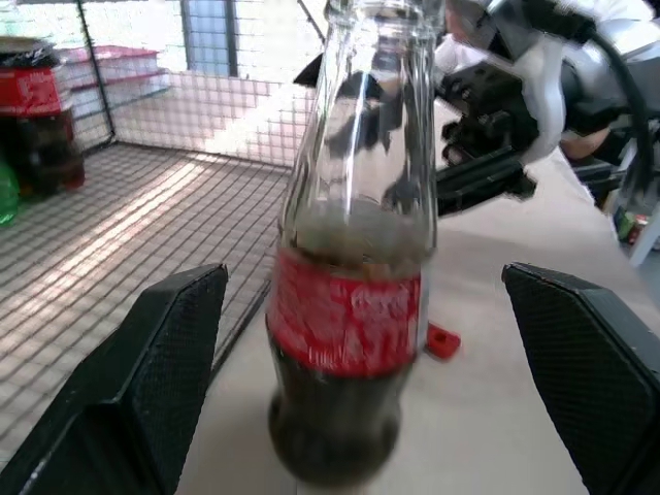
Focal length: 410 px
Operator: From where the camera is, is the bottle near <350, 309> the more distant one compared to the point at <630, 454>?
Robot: yes
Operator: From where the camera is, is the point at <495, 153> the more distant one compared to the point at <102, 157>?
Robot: no
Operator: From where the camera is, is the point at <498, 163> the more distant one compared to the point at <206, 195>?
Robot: no
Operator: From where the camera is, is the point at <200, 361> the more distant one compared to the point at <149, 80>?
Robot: no
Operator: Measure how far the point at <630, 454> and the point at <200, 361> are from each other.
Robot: 0.074 meters
